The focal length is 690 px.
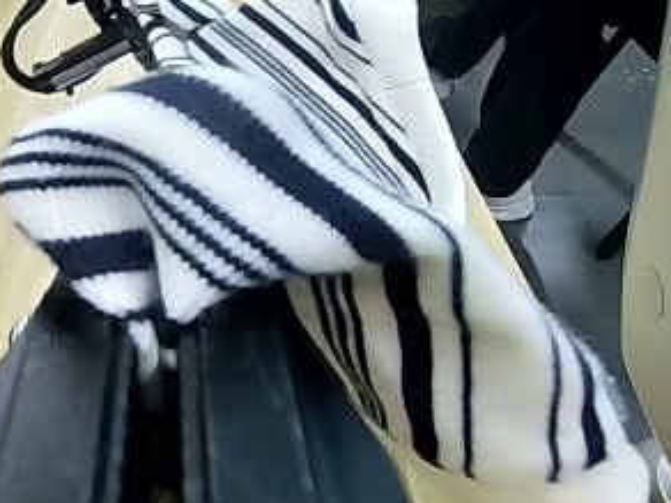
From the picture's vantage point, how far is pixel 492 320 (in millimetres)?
76

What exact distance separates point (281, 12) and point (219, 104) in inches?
2.77

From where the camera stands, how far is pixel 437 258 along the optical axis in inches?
2.87

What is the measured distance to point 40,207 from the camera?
0.226ft

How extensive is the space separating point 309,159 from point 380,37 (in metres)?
0.069

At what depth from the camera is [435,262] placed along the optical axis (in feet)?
0.239

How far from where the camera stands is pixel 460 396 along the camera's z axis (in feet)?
0.259

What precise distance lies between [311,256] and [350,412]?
15 mm

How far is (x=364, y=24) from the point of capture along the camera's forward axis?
0.432 feet

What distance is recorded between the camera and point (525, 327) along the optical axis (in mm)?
77

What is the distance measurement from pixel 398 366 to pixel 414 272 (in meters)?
0.011

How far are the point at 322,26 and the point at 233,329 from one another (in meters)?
0.081

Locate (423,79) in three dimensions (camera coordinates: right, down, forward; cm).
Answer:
(1.5, -3.0, 12.5)

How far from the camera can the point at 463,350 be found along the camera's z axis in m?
0.077

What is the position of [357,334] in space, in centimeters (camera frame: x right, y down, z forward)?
(0.2, 0.9, 7.7)

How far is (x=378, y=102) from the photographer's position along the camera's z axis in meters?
0.130

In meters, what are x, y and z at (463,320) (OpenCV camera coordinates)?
(0.012, 0.007, 0.076)
